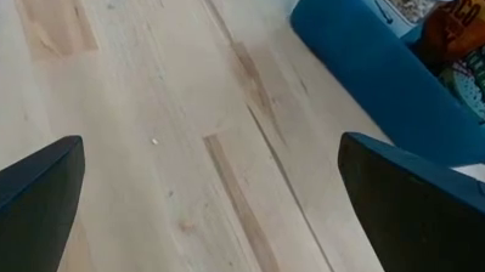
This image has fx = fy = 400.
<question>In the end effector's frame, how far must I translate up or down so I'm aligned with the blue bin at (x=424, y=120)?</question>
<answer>down: 2.5 in</answer>
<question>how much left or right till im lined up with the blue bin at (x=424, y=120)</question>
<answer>right: 6.3 in</answer>
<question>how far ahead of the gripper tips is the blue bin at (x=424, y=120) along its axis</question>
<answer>~6.2 in</answer>
